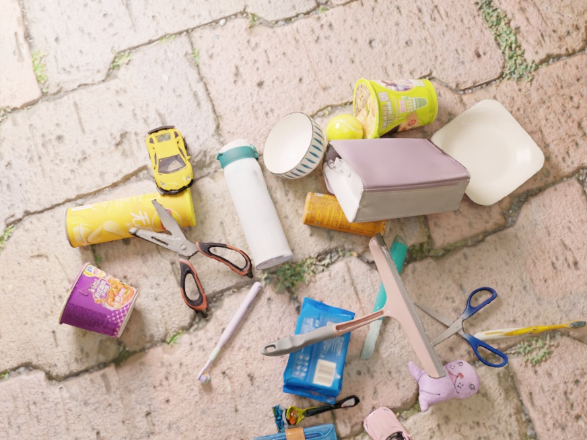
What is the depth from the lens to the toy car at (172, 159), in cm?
106.6
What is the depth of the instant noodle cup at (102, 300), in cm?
100.2
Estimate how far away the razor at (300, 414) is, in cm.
99.7
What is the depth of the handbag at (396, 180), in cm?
102.3
